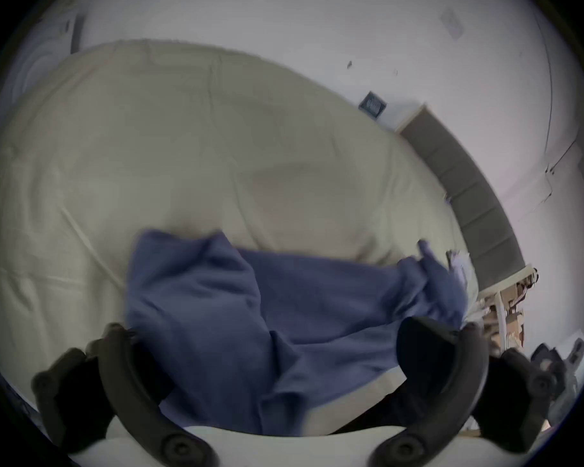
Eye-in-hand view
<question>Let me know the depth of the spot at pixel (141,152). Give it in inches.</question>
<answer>6.0 inches</answer>
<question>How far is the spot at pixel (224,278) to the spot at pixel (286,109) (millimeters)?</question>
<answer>414 millimeters</answer>
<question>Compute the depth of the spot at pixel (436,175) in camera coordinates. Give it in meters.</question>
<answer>0.799 meters</answer>
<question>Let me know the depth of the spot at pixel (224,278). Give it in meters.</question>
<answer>0.149 meters</answer>
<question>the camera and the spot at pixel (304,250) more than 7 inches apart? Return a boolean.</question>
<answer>True</answer>
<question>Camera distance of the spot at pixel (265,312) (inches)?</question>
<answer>6.5 inches</answer>
